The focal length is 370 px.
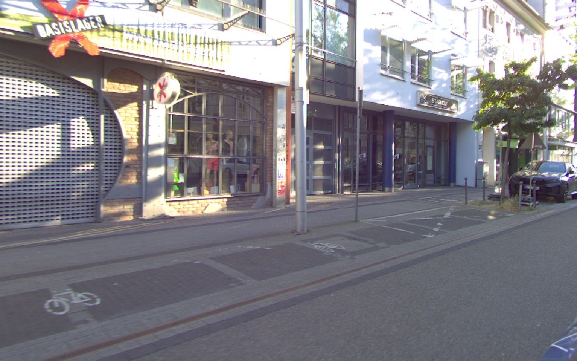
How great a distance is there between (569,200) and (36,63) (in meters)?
19.1

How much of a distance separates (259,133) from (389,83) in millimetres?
6696

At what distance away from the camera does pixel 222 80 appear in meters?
10.8

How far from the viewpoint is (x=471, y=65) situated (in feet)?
68.2

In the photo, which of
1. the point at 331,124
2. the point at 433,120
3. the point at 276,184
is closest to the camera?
the point at 276,184

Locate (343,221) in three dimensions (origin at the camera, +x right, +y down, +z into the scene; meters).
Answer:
(1.31, 0.95, 9.22)

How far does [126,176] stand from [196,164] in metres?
5.16

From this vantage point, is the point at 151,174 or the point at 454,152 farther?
the point at 454,152

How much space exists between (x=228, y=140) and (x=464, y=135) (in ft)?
53.5

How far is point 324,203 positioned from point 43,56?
8.55 m

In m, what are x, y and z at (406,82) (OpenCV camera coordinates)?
(5.03, -4.06, 16.25)

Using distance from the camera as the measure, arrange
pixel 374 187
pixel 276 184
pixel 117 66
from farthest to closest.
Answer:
pixel 374 187 > pixel 276 184 > pixel 117 66

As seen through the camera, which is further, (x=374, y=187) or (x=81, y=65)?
(x=374, y=187)

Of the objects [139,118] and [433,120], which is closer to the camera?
[139,118]

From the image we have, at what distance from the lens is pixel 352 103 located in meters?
15.4

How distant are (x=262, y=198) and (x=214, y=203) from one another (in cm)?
172

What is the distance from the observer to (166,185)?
9.25m

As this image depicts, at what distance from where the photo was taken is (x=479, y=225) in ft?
30.9

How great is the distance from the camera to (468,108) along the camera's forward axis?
20766 mm

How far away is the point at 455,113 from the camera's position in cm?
1964

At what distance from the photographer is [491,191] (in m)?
18.3

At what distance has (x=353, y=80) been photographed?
46.9 ft

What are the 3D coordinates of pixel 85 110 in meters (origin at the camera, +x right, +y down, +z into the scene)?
(-4.53, -1.49, 7.98)
